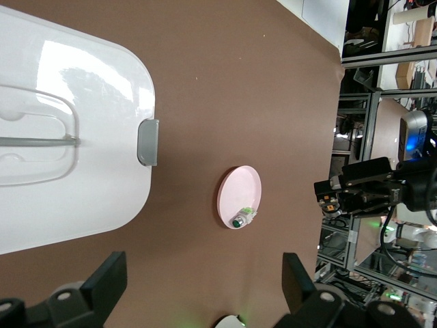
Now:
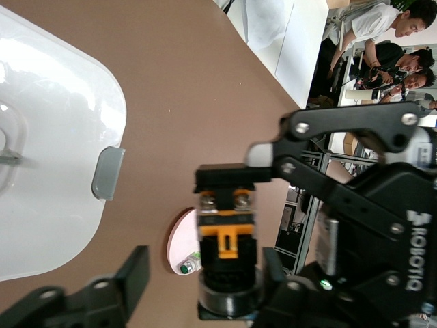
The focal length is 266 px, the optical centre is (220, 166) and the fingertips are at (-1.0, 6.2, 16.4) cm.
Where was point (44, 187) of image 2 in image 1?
[100, 161]
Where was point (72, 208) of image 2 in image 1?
[126, 175]
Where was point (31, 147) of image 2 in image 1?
[84, 130]
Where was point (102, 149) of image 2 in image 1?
[140, 122]
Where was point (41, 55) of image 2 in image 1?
[74, 51]
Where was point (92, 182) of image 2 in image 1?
[137, 152]
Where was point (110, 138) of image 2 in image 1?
[144, 112]
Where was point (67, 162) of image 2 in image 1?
[113, 138]
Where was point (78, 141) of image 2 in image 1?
[119, 119]
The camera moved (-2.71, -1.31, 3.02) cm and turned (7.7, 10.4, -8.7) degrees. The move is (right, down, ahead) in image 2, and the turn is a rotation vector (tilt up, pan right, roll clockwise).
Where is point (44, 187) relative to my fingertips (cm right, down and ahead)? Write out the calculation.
Match in image 1: (100, 161)
Lens distortion: small, but the parallax is too slight for a reliable depth
Depth by eye ~ 26.1 cm
Right of the camera ~ -17.6 cm
Down from the camera ~ 2.0 cm
Offset = (right, down, depth) - fingertips = (-17.6, 2.0, 26.1) - (-1.0, 6.2, 16.4) = (-16.6, -4.2, 9.7) cm
Is that point where the fingertips would close? no
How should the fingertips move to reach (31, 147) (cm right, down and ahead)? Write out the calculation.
Match in image 1: (84, 130)
Lens distortion: small
Corrected for the turn = (84, 130) rotated by (-7.7, -10.4, 8.7) degrees = (24, 138)
Disparity in y = 138 - 147 = -9 px, too small to triangulate
Depth by eye ~ 24.5 cm
Right of the camera ~ -17.7 cm
Down from the camera ~ -1.8 cm
Offset = (right, down, depth) - fingertips = (-17.7, -1.8, 24.5) - (-1.0, 6.2, 16.4) = (-16.7, -8.0, 8.1) cm
Is that point where the fingertips would close? no
